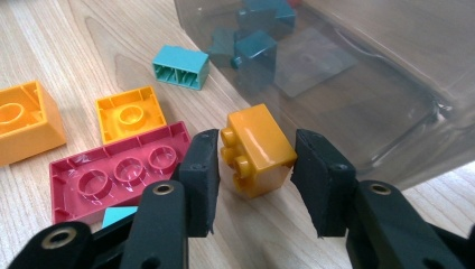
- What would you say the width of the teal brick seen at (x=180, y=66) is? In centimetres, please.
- 2.4 centimetres
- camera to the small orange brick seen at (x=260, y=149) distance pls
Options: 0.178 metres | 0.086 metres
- 0.086 metres
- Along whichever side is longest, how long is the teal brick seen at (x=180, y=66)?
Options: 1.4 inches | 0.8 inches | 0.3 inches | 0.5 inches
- 1.4 inches
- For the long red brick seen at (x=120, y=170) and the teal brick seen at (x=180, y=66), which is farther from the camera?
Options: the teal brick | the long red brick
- the teal brick
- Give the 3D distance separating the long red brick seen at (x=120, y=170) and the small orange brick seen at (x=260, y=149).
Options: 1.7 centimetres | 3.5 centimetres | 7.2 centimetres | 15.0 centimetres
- 7.2 centimetres
